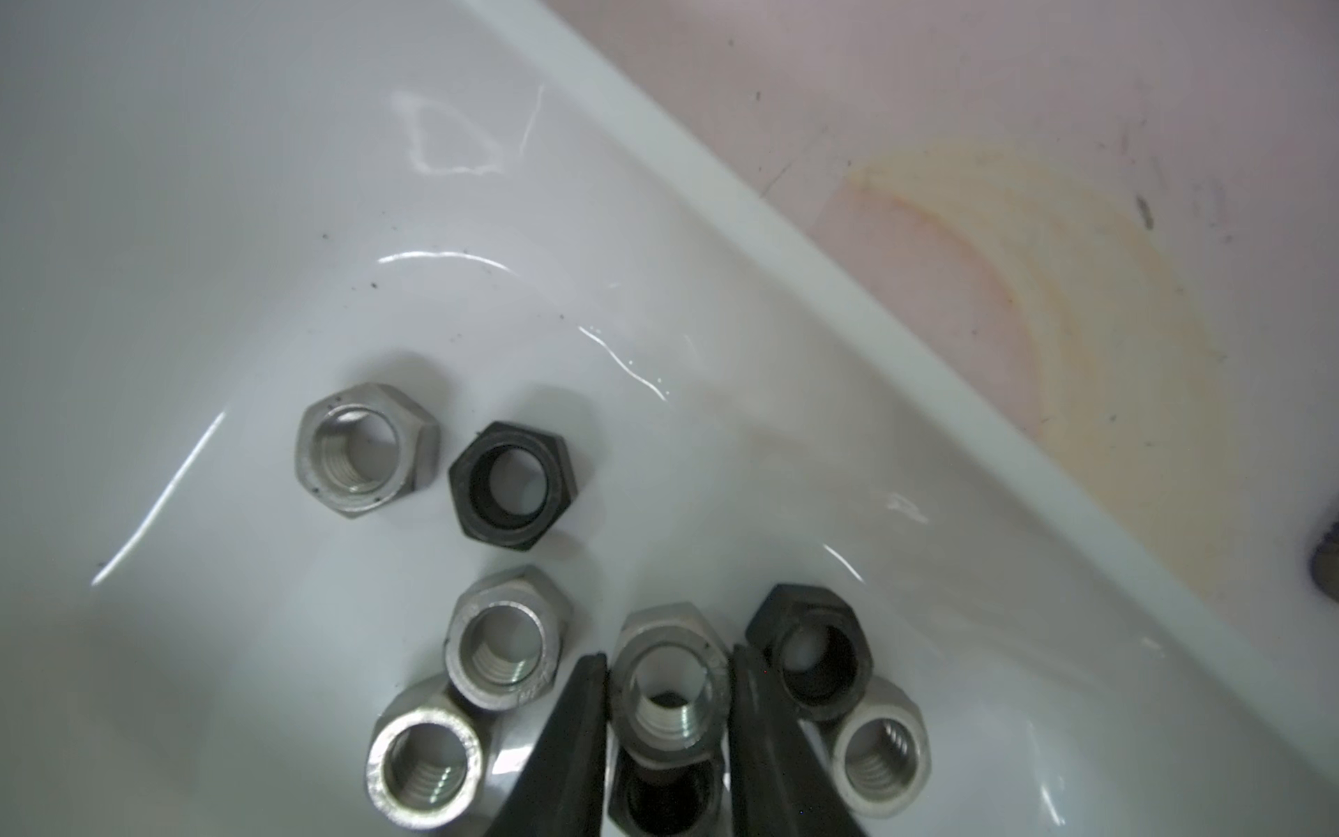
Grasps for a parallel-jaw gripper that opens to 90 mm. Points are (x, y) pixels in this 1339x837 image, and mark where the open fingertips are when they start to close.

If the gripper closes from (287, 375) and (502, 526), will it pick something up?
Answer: No

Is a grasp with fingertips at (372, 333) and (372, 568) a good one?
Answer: Yes

